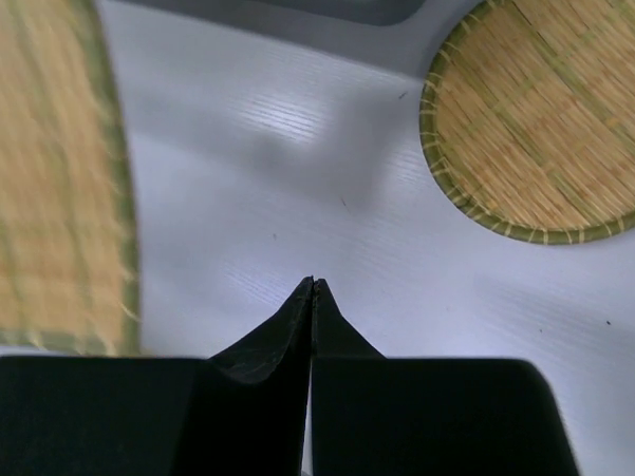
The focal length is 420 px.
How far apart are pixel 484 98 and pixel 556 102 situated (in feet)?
0.154

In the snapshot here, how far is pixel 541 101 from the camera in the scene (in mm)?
278

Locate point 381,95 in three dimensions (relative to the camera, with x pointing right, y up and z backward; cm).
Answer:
(5.1, 11.3, -32.6)

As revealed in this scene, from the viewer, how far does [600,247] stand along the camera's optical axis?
0.275m

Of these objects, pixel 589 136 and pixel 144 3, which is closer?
pixel 589 136

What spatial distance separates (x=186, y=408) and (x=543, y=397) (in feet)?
0.093

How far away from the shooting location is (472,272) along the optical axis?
0.310 m

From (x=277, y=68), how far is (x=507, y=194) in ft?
0.717

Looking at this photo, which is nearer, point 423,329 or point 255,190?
point 423,329

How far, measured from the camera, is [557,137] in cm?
27.5

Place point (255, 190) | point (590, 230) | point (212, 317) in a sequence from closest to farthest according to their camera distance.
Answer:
point (590, 230) → point (255, 190) → point (212, 317)

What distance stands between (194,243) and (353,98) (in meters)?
0.204

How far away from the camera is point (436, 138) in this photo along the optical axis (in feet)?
0.970

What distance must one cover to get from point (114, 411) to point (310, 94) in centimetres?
34.5

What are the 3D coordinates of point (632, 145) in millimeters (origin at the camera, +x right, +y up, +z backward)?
(203, 60, -257)

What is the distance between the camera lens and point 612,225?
25.6 cm

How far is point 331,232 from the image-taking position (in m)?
0.352

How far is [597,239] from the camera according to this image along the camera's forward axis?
0.259 meters

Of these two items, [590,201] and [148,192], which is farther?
[148,192]

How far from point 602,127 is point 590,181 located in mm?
36

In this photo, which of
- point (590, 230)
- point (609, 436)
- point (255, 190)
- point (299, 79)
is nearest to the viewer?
point (590, 230)

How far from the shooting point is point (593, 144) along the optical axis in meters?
0.266

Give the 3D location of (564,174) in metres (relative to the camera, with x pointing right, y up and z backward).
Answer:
(0.167, 0.043, -0.273)
